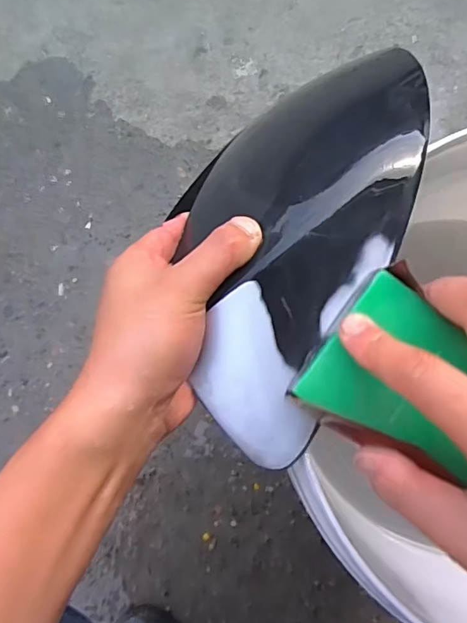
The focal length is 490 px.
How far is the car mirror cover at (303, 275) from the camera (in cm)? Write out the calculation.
Opposite edges: (401, 48), (226, 435)
Actual size ≈ 23.5 cm
Apparent size = √((401 - 226)² + (435 - 48)²) = 425 px
Depth = focal length × actual size / apparent size = 490 × 23.5 / 425 = 27.1 cm
